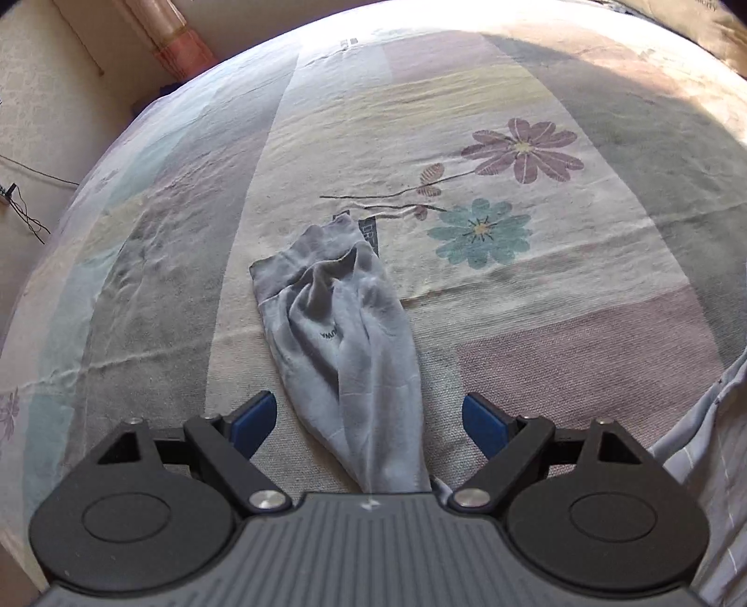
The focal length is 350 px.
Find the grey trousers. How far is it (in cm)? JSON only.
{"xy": [338, 334], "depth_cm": 20.6}
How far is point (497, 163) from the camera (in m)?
0.256
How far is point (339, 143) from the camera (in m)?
0.334
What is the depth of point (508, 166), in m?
0.251
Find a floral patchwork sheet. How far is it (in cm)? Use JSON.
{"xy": [540, 167], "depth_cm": 24.0}
